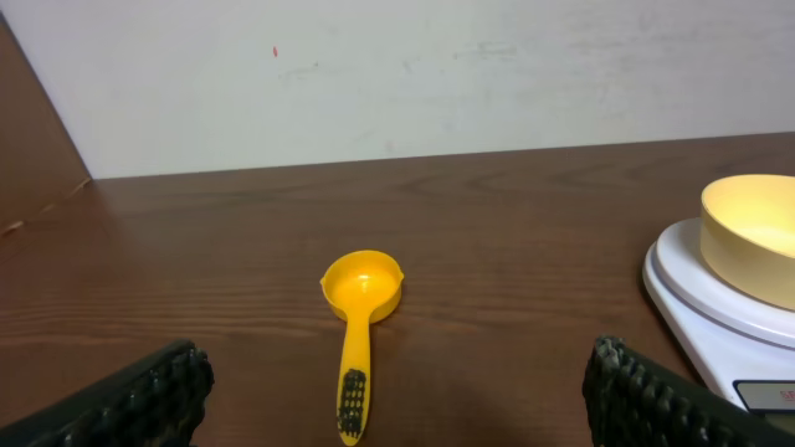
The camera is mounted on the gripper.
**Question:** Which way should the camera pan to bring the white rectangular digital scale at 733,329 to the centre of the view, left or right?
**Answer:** right

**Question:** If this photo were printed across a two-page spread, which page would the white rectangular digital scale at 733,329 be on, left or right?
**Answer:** right

